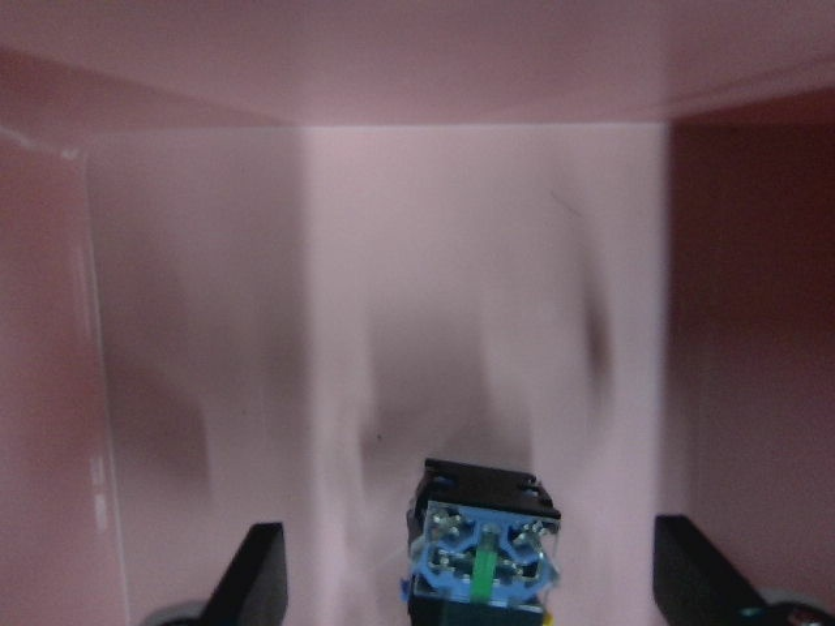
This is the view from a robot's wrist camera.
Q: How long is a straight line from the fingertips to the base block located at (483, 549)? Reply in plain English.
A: approx 1.3 cm
